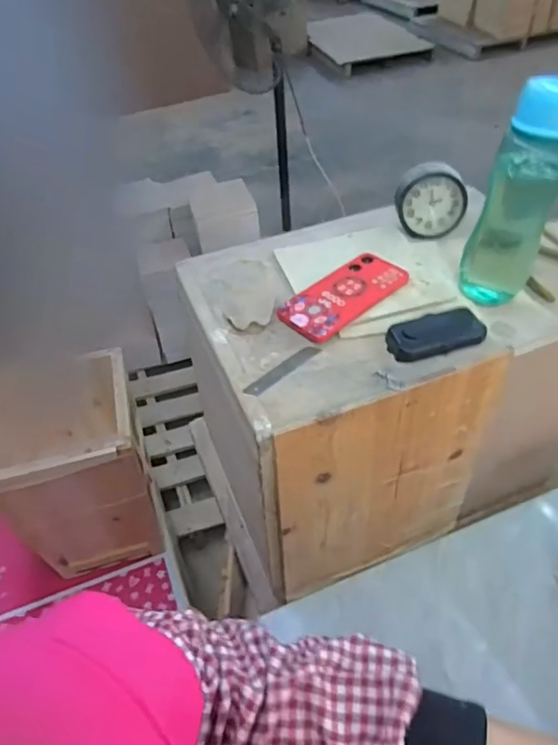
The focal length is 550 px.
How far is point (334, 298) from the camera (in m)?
0.662
